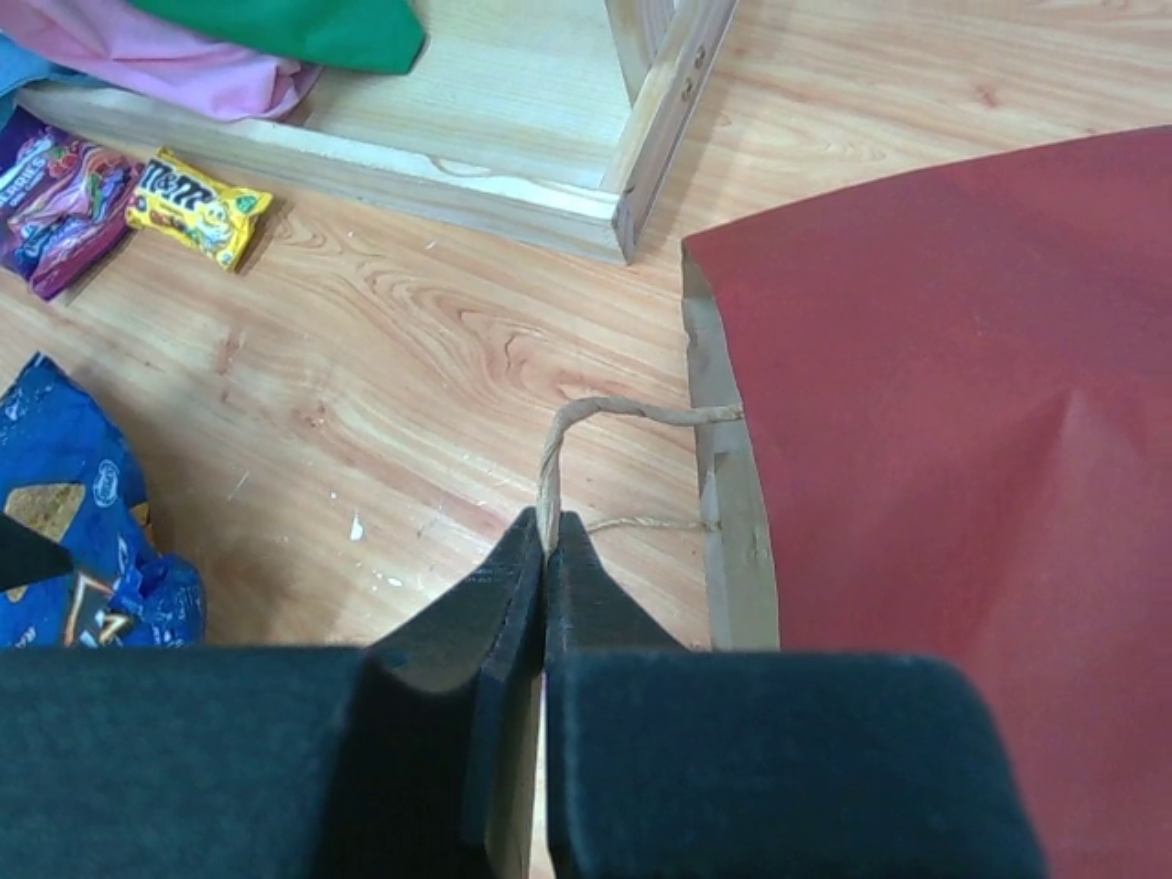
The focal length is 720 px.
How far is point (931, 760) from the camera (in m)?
0.030
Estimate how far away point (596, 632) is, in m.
0.083
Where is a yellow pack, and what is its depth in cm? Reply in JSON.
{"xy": [209, 215], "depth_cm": 50.1}
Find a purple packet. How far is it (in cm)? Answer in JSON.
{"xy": [66, 187], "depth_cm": 54.4}
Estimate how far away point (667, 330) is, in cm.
41.5
